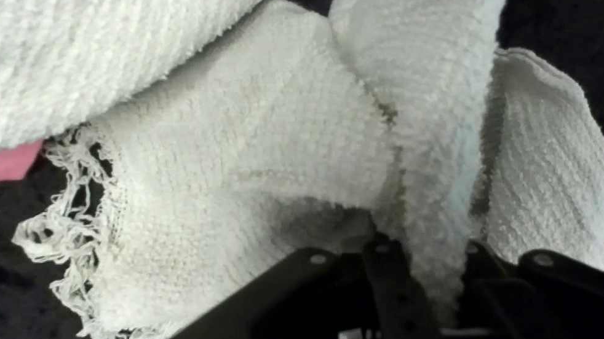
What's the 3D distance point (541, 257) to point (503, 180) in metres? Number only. 0.064
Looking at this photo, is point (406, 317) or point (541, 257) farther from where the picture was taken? point (541, 257)
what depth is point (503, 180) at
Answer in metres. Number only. 0.179
